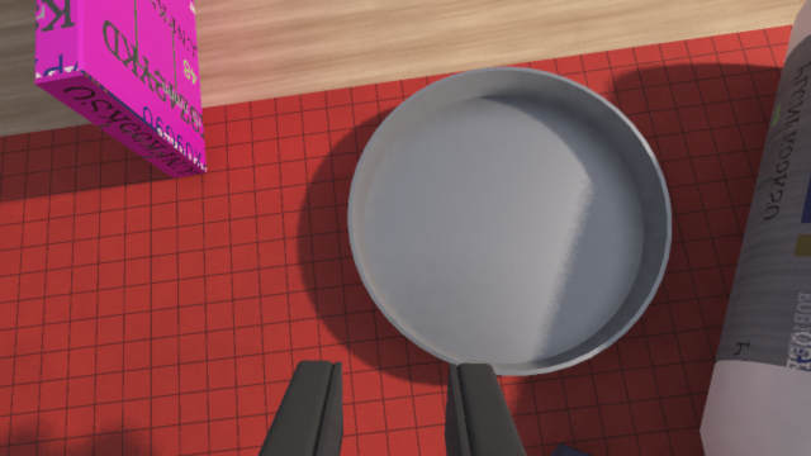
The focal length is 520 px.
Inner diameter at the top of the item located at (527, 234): 0.088 metres
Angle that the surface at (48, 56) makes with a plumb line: 90°
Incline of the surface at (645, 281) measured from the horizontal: 82°
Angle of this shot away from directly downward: 14°
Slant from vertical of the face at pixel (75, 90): 0°
